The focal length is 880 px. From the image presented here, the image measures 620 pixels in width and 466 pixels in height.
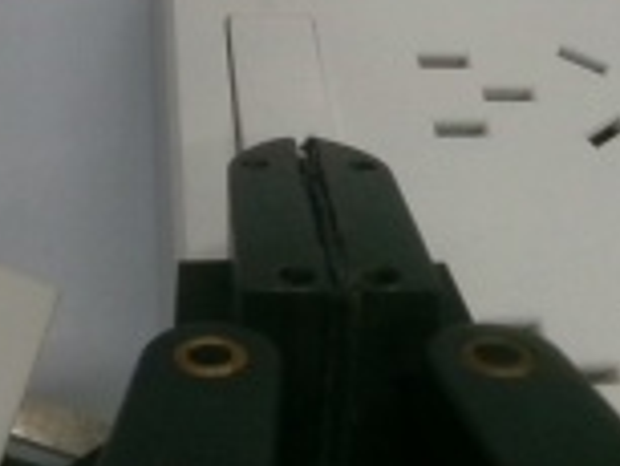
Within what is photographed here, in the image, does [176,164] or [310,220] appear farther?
[176,164]

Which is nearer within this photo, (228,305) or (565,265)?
(228,305)

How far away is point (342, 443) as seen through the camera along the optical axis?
8.0 cm

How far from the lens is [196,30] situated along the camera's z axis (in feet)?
0.437

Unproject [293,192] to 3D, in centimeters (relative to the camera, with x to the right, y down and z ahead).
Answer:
(-0.2, -0.4, 9.1)

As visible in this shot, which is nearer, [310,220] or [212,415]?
[212,415]

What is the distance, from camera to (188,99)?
127 millimetres

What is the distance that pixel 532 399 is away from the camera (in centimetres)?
7.0

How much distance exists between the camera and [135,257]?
0.461ft

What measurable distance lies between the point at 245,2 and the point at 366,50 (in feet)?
0.068

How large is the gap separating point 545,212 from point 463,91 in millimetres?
22

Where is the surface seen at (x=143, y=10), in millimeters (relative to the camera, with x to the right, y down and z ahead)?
(-32, -43, 165)

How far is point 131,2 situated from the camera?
0.165 metres

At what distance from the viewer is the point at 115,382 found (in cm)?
13.1

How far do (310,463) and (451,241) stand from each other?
0.169ft

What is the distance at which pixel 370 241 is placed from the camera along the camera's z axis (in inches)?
3.32

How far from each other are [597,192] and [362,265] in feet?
0.210

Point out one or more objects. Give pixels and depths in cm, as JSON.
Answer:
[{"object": "white rocker switch", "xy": [277, 74], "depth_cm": 13.0}, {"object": "strip", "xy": [488, 143], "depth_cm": 13.3}]
